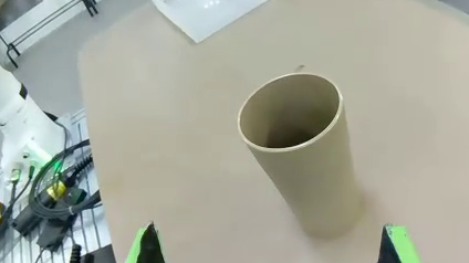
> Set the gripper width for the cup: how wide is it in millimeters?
75mm
